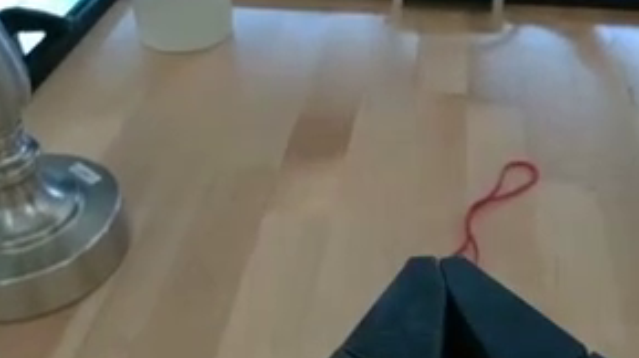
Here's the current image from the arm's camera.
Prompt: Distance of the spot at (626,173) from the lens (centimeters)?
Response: About 52.9 cm

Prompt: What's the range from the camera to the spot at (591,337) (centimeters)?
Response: About 41.2 cm

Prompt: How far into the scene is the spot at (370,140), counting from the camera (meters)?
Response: About 0.572 m

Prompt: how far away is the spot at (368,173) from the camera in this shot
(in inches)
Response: About 21.2 in

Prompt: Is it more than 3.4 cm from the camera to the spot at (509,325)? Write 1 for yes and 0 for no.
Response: 1

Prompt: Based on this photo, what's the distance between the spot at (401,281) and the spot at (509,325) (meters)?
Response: About 0.019 m

